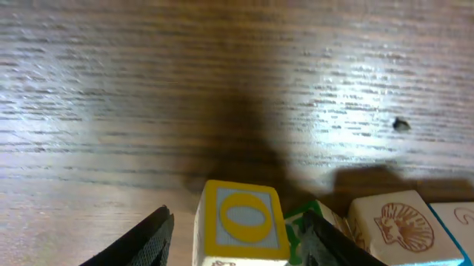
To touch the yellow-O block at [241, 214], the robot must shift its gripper 0.002 m to the right, 0.011 m up and 0.008 m back.
